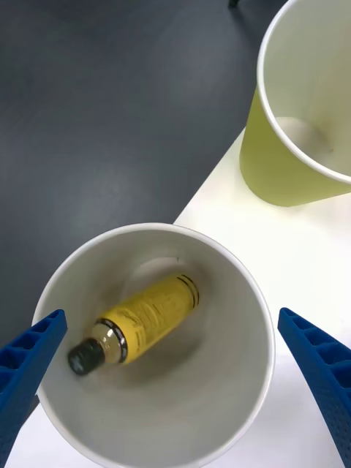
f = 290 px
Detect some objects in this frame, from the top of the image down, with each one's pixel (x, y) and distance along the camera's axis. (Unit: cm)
- paper cup: [248, 165], 40.9 cm
- small yellow bottle: [123, 333], 31.0 cm
- paper cup: [194, 394], 32.3 cm

